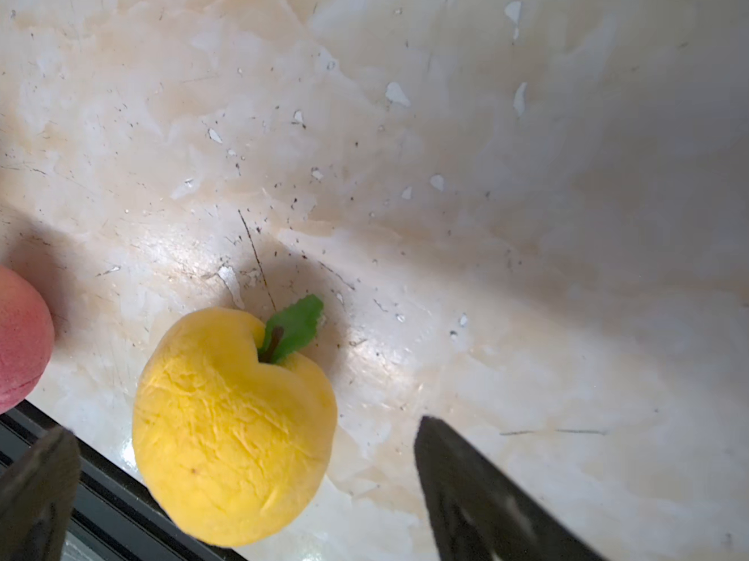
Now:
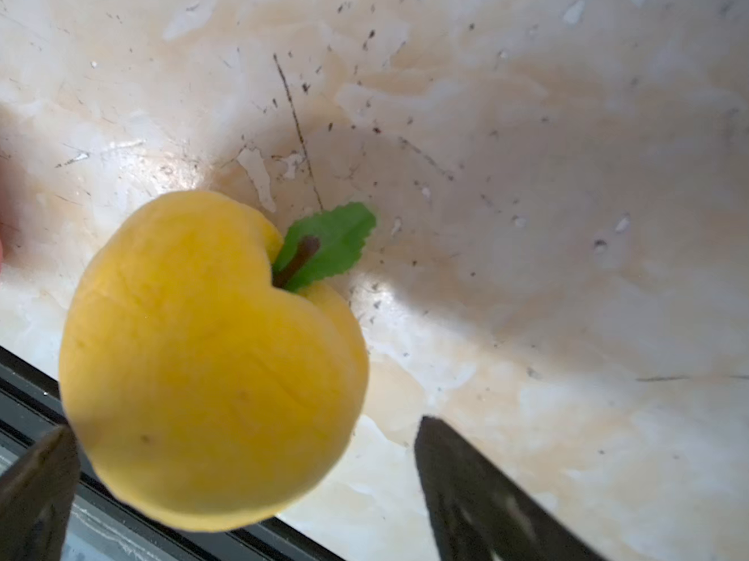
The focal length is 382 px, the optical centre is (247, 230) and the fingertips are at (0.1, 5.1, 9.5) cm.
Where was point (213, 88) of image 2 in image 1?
[202, 228]
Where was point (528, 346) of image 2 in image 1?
[423, 408]
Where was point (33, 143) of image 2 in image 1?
[83, 259]
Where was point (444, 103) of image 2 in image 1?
[342, 241]
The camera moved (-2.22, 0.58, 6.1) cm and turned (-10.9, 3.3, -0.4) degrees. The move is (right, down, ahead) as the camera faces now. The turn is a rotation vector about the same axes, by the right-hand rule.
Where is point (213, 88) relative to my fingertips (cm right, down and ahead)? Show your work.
Match in image 1: (202, 228)
Lens distortion: small, but non-square pixels can throw off triangulation
Depth by eye ≈ 12.1 cm
Right of the camera ≈ -1.0 cm
Down from the camera ≈ -4.2 cm
From the fingertips = (right, down, depth) − fingertips = (-1.0, -4.2, 12.1) − (0.1, 5.1, 9.5) = (-1.1, -9.3, 2.6) cm
If I closed now, would that point be between the fingertips? no
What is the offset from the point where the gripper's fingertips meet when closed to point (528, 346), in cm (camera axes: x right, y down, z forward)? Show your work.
Match in image 1: (423, 408)
Lens distortion: small
Corrected for the turn = (423, 408) rotated by (10.9, -3.3, 0.4) degrees = (386, 324)
Parallax in x = 386 − 528 = -142 px
Pixels from centre = 386 − 247 = 139 px
Depth = (focal length × move right − pixels from centre × move ahead) / parallax = (382 × (-2.22) − 139 × 6.1) / (-142) = (-848.04 − 847.9) / (-142) = -1695.94 / (-142) = 11.9 cm
Right of the camera ≈ 8.8 cm
Down from the camera ≈ 3.4 cm
From the fingertips = (right, down, depth) − fingertips = (8.8, 3.4, 11.9) − (0.1, 5.1, 9.5) = (8.7, -1.7, 2.4) cm
If I closed now, would that point be between the fingertips? no
